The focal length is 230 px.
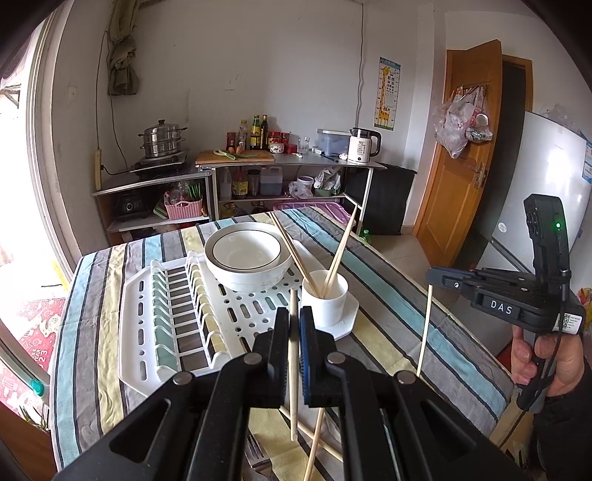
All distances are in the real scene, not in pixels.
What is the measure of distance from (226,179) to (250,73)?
798 mm

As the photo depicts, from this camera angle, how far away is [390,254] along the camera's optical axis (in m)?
1.804

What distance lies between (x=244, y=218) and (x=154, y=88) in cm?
134.2

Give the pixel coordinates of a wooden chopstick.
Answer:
[293, 370]

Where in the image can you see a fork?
(255,457)

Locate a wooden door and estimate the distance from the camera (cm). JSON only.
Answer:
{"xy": [463, 155], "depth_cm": 121.7}

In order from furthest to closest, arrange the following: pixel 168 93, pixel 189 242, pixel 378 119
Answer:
pixel 378 119
pixel 168 93
pixel 189 242

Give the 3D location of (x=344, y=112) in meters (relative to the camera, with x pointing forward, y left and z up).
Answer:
(1.507, -0.410, 1.118)

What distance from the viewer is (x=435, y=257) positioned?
165.5 centimetres

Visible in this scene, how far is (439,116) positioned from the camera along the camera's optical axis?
46.99 inches

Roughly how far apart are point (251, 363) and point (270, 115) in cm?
167.2

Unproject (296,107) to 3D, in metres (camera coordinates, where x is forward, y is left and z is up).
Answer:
(1.404, -0.027, 1.068)

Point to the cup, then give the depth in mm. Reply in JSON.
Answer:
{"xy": [326, 302], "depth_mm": 302}

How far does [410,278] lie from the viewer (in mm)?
461

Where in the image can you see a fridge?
[548,178]

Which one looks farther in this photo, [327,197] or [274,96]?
[327,197]

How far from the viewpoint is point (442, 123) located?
1.146 m

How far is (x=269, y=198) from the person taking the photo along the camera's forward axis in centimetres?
158.4

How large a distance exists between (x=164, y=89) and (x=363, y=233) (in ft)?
5.845

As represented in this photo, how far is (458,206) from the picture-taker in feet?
4.349

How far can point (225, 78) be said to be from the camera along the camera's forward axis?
3.775 ft

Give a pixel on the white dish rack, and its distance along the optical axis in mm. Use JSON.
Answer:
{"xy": [167, 315], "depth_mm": 318}

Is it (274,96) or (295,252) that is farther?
(274,96)
